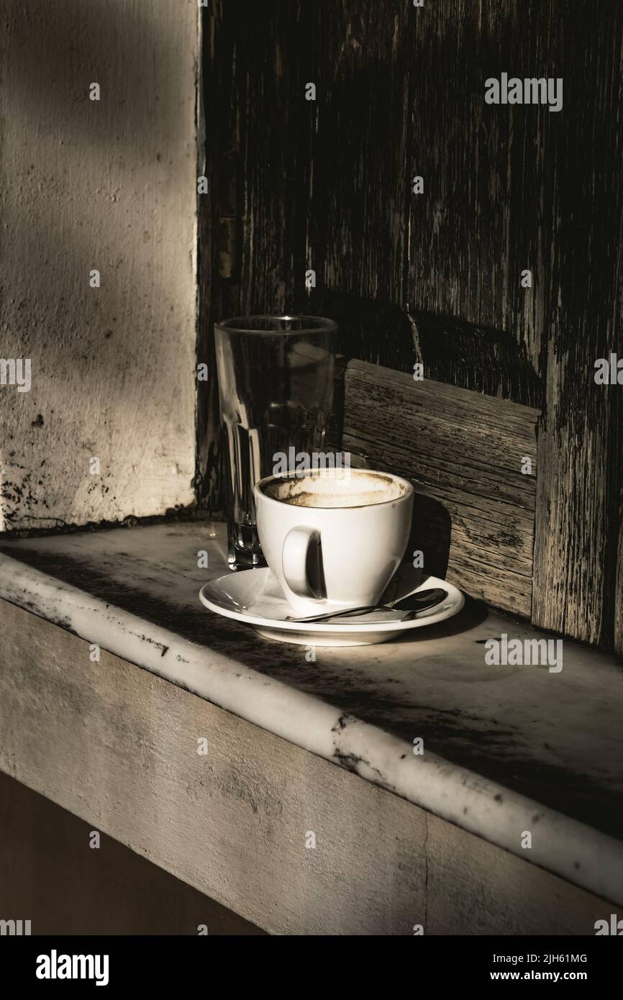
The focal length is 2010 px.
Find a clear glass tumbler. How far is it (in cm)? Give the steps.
Position in the image: (270, 408)
Edge pixels: (236, 568), (288, 316)
Size in pixels = sqrt((288 - 236)**2 + (568 - 316)**2) = 257 px
Actual size ~ 15.6 cm
Distance = focal length * actual size / size in pixels = 2010 * 15.6 / 257 = 122.0 cm
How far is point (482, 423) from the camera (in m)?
1.16
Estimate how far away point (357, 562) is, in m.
1.10
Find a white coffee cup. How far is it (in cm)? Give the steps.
Position in the image: (334, 535)
Edge pixels: (262, 551), (410, 515)
Size in pixels = sqrt((410 - 262)**2 + (551 - 515)**2) = 152 px
Actual size ~ 8.4 cm
Distance = focal length * actual size / size in pixels = 2010 * 8.4 / 152 = 111.1 cm
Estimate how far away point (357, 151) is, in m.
1.21
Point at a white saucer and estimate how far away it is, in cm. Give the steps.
Position in the image: (275, 608)
Edge pixels: (201, 602), (457, 612)
Size in pixels = sqrt((457 - 201)**2 + (612 - 602)**2) = 256 px
Actual size ~ 14.4 cm
Distance = focal length * actual size / size in pixels = 2010 * 14.4 / 256 = 113.1 cm
